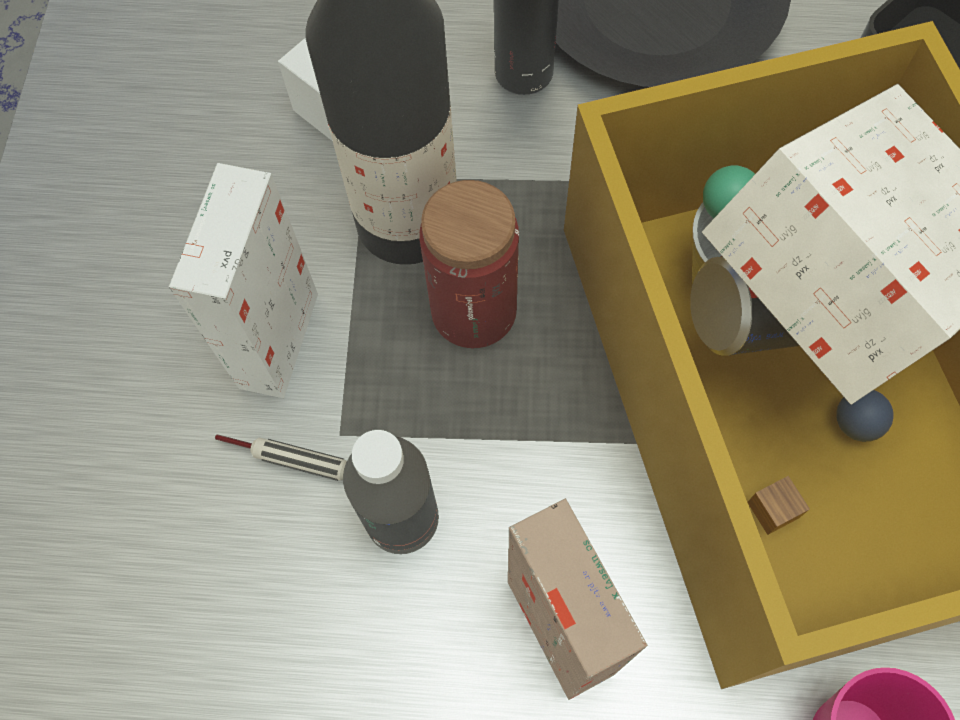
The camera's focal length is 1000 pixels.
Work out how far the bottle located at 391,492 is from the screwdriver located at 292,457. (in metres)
0.159 m
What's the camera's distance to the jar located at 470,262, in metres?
0.663 m
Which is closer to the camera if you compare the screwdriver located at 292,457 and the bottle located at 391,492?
The bottle
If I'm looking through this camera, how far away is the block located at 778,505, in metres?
0.711 m
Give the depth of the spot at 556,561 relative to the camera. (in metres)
0.552 m
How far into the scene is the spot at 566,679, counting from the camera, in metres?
0.640 m
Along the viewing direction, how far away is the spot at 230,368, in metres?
0.744 m
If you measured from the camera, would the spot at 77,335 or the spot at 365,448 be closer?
The spot at 365,448
